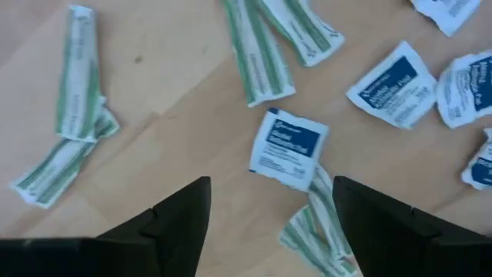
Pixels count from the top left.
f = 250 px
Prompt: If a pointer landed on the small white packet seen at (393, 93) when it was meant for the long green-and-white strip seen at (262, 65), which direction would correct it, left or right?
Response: Left

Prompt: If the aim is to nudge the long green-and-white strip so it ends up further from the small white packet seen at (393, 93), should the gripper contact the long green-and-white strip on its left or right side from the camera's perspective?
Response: Right

